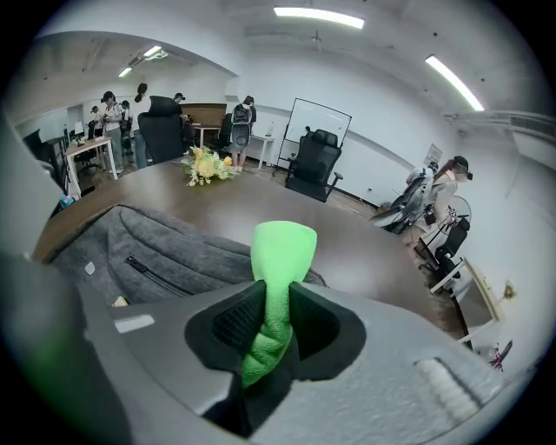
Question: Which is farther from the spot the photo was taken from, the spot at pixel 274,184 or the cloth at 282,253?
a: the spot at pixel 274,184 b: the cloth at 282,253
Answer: a: the spot at pixel 274,184

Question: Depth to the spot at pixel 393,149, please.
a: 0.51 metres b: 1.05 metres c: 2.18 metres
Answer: c: 2.18 metres

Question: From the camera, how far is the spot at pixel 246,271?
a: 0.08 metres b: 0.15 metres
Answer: b: 0.15 metres

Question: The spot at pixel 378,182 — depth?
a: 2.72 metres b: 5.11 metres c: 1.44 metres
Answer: a: 2.72 metres

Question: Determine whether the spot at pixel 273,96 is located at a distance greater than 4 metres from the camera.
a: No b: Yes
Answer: a: No

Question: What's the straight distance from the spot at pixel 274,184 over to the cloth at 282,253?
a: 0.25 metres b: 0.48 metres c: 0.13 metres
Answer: b: 0.48 metres

